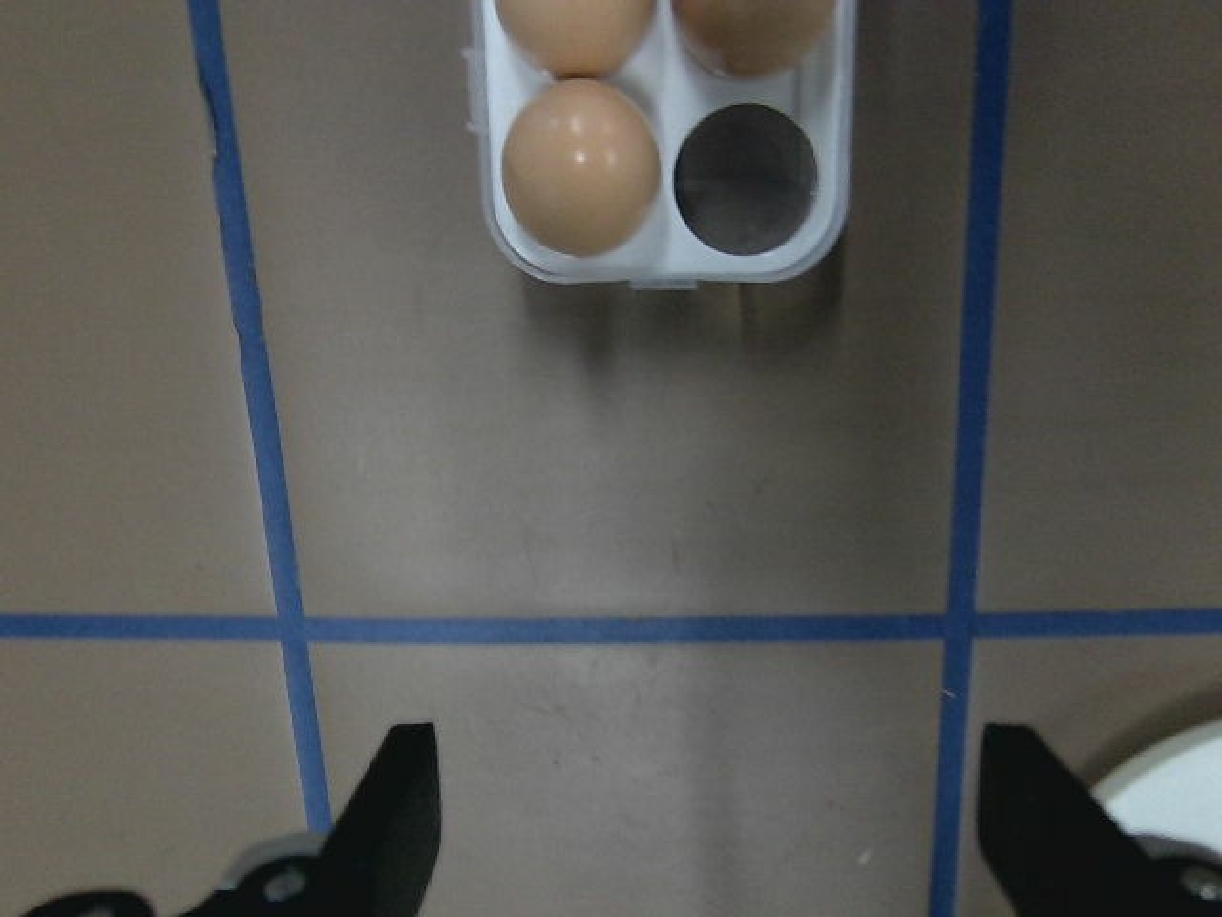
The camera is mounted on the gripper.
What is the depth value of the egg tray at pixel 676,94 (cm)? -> 25.7 centimeters
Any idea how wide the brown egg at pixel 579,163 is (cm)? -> 4.3 centimeters
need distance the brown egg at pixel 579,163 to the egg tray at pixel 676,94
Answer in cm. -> 4.5 centimeters
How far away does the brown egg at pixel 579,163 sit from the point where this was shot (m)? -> 0.234 meters
